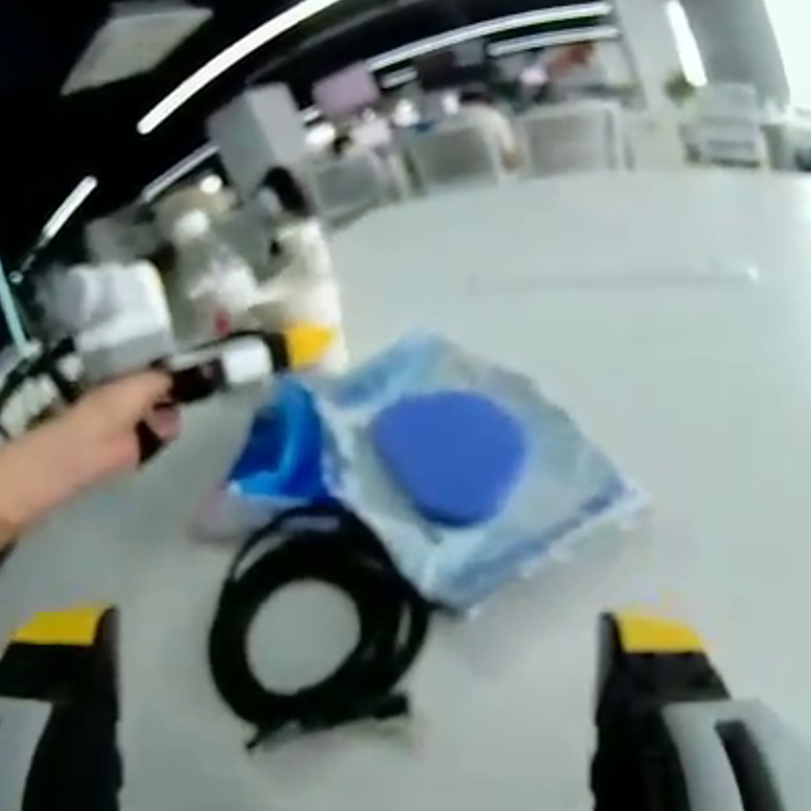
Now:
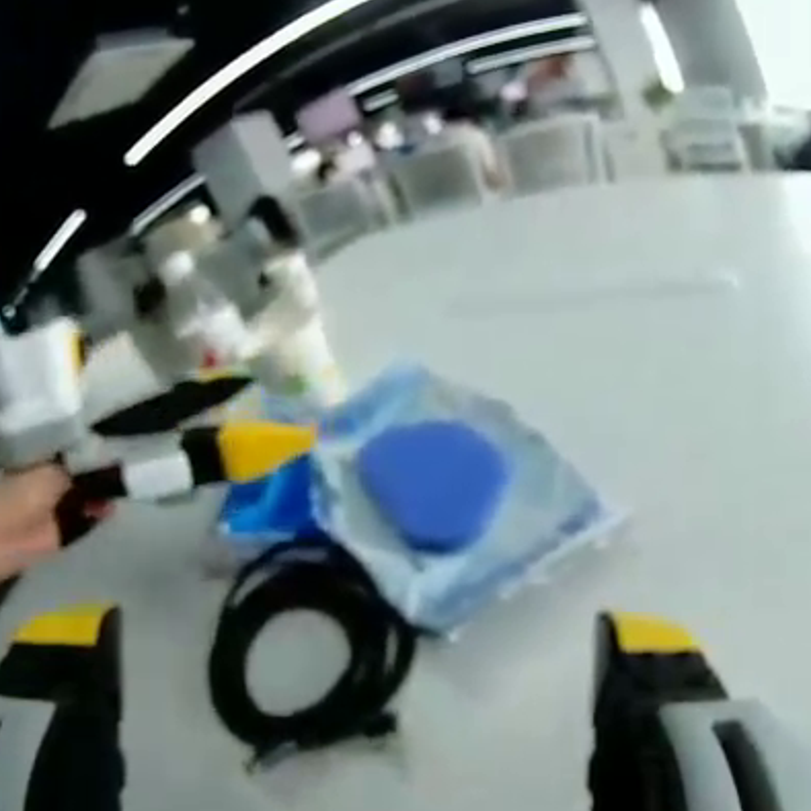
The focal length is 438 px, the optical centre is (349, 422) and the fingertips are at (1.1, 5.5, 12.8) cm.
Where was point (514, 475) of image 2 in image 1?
[534, 450]
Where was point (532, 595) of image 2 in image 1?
[553, 574]
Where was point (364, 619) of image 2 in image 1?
[375, 593]
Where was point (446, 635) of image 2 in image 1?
[464, 611]
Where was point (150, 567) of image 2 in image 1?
[155, 534]
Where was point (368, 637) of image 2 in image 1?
[379, 613]
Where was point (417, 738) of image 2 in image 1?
[428, 719]
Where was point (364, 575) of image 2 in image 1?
[378, 546]
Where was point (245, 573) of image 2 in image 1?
[251, 542]
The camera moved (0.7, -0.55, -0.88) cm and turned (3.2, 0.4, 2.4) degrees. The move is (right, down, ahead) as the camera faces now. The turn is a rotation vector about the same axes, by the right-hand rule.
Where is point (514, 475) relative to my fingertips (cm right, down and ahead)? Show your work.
Same point in image 1: (534, 450)
Lens distortion: too large to triangulate
Estimated depth ≈ 21.7 cm
Right of the camera ≈ 8.6 cm
Down from the camera ≈ 2.8 cm
Offset = (right, down, depth) − fingertips = (8.6, 2.8, 21.7) − (1.1, 5.5, 12.8) = (7.5, -2.7, 8.9) cm
Between the fingers? no
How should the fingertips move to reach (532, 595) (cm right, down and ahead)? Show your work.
Same point in image 1: (553, 574)
Lens distortion: too large to triangulate
Estimated depth ≈ 17.0 cm
Right of the camera ≈ 8.0 cm
Down from the camera ≈ 7.6 cm
Offset = (right, down, depth) − fingertips = (8.0, 7.6, 17.0) − (1.1, 5.5, 12.8) = (6.9, 2.1, 4.2) cm
Between the fingers? no
